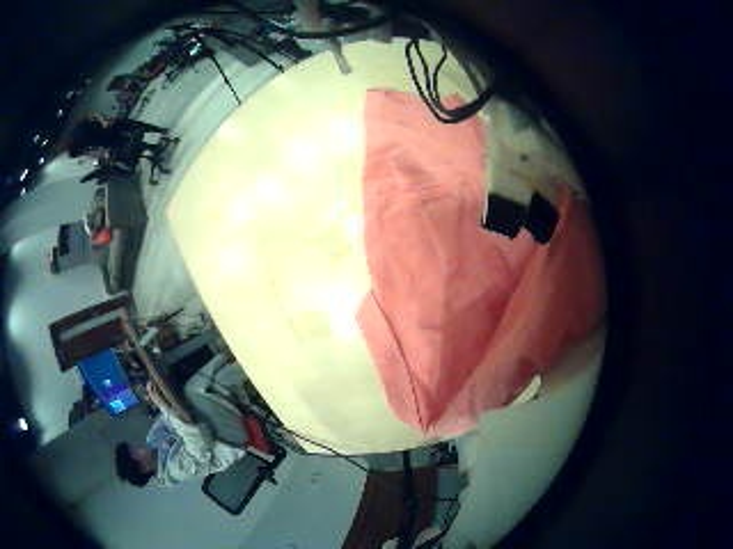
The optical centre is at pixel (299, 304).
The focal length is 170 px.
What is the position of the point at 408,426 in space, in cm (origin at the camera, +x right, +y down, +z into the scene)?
(20.7, 23.1, 24.3)

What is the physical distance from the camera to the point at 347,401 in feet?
0.926

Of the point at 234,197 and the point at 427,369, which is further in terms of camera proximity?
the point at 234,197

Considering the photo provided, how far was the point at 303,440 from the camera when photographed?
1.195ft

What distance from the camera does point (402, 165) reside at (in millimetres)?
131

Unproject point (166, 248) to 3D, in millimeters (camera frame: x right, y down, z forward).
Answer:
(-1558, -662, 1633)

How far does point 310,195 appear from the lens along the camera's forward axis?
20.5 cm

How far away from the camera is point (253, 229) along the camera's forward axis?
10.10 inches

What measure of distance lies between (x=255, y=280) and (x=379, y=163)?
243 millimetres

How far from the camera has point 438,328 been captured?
16.1 centimetres

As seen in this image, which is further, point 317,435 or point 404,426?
point 317,435

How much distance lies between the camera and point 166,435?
2.479 feet

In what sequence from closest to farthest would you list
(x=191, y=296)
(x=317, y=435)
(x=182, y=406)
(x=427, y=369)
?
(x=427, y=369) → (x=317, y=435) → (x=182, y=406) → (x=191, y=296)

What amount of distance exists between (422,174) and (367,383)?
294mm

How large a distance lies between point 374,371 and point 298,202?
0.273 meters

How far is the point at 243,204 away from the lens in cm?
25.0

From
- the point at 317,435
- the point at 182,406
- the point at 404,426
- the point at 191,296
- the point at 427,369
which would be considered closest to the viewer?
the point at 427,369

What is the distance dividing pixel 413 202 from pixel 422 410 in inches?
8.88

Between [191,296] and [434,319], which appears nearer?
[434,319]

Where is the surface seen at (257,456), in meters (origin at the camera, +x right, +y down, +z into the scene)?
(-0.352, 1.295, 1.125)

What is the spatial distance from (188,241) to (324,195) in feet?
1.031

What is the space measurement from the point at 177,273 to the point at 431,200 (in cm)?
213.2

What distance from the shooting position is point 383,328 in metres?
0.194
